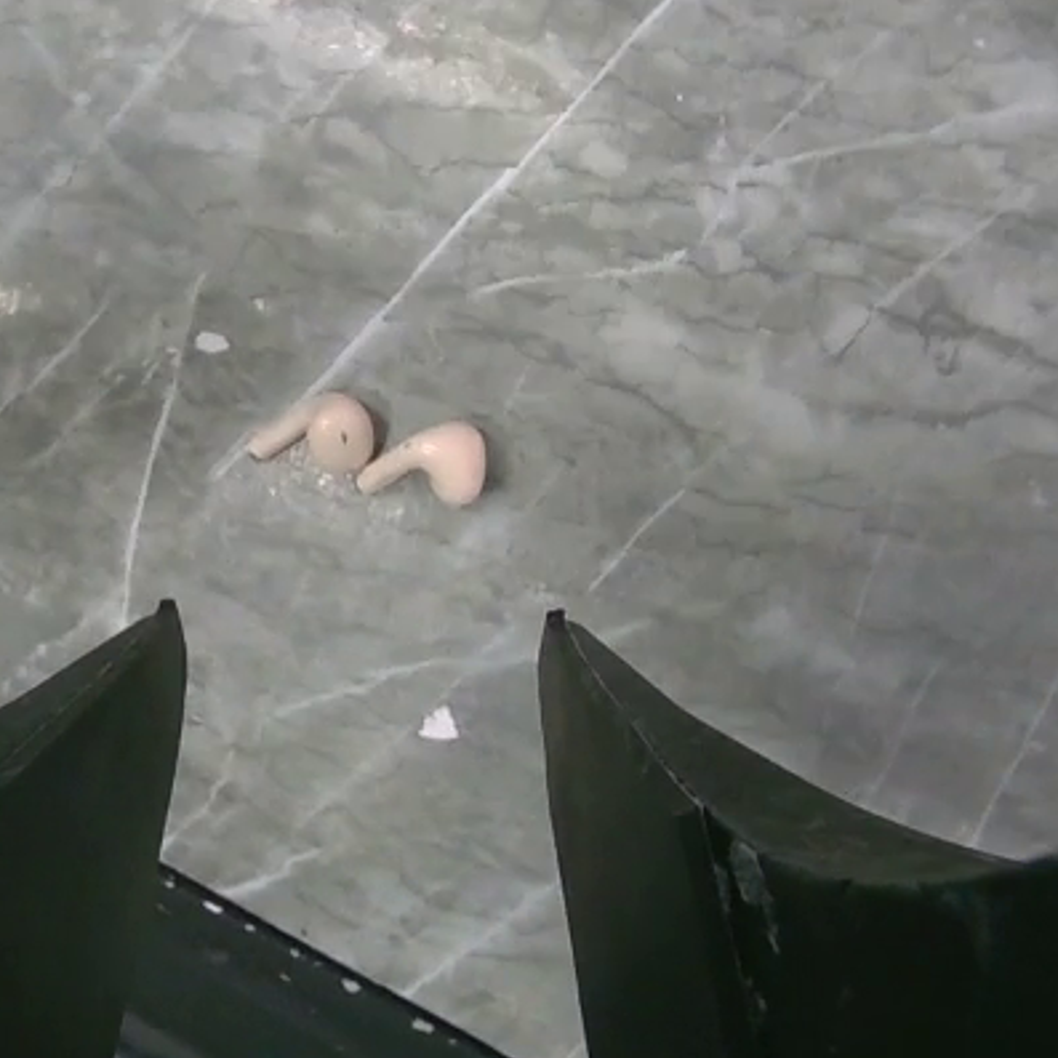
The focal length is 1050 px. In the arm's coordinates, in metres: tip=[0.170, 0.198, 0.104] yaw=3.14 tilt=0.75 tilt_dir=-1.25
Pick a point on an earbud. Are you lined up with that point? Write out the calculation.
Earbud: at (449, 451)
Going straight down, the gripper lands at: (495, 523)
Error right in the picture ≈ -0.008 m
Error up in the picture ≈ 0.017 m
Picture right, in the arm's axes = (cos(yaw), sin(yaw)) = (cos(3.14), sin(3.14)) = (-1.000, 0.002)
Picture up, in the arm's axes = (-sin(yaw), cos(yaw)) = (-0.002, -1.000)
Move = error right × picture right + error up × picture up = -0.008 × (-1.000, 0.002) + 0.017 × (-0.002, -1.000) = (0.008, -0.017) m
Target = tip + move = (0.170, 0.198) + (0.008, -0.017) = (0.178, 0.181) m
Distance to move = √(0.008² + (-0.017)²) = 0.019 m
Lined up (within 0.02 m)? 0.019 < 0.02, so yes
